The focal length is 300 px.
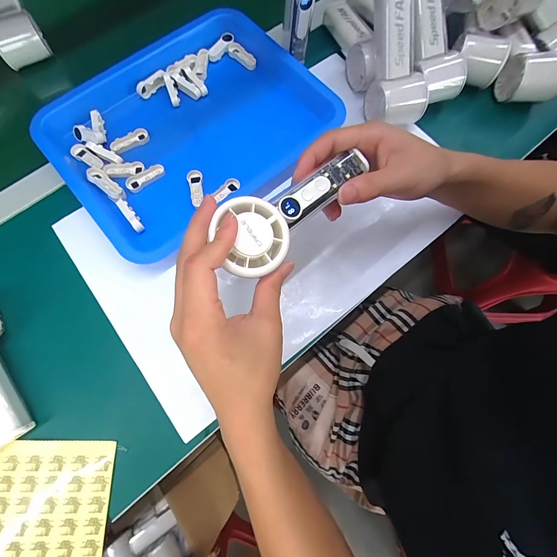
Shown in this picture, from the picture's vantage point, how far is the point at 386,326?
492 mm

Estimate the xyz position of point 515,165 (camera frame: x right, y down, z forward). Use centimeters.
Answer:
(24.3, -11.8, 31.9)

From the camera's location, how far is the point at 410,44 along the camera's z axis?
0.358 meters

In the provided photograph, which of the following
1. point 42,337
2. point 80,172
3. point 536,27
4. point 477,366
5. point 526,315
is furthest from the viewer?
point 526,315

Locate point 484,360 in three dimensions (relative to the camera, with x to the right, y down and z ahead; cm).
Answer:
(26.4, 10.5, 40.6)

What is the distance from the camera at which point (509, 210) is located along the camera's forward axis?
1.099ft

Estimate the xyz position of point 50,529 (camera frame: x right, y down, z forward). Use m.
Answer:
(-0.211, 0.231, 0.268)

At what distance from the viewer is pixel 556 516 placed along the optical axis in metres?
0.328

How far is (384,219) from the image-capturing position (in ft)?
1.245

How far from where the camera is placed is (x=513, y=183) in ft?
1.026

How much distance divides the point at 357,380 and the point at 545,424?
8.50 inches

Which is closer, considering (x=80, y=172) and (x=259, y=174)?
(x=80, y=172)

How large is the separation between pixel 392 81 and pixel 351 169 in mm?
203

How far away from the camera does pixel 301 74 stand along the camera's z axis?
0.388 metres

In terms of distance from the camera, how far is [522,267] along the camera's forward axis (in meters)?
0.748

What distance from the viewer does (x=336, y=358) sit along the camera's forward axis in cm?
52.6

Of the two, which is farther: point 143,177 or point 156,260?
point 143,177

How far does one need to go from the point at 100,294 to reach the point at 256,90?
1.162 feet

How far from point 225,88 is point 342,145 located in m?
0.277

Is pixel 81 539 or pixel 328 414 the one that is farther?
pixel 328 414

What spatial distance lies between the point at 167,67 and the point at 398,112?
0.327 m

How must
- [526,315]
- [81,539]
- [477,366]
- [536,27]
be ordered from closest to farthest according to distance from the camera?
[81,539] < [477,366] < [536,27] < [526,315]

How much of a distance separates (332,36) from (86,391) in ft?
1.887
